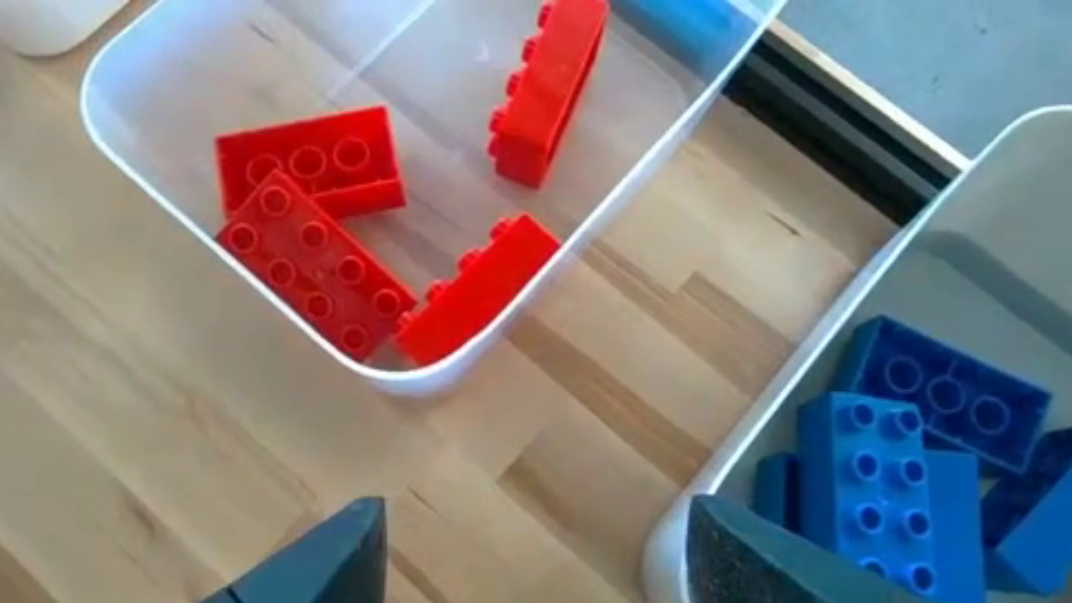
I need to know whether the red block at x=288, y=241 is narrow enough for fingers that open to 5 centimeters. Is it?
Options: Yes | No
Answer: Yes
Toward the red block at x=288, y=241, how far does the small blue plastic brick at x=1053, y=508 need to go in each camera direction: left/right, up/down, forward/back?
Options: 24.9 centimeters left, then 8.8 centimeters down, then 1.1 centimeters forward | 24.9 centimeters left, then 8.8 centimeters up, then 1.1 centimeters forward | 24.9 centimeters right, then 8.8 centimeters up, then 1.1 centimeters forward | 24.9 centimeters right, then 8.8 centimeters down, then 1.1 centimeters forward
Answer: 24.9 centimeters left, then 8.8 centimeters up, then 1.1 centimeters forward
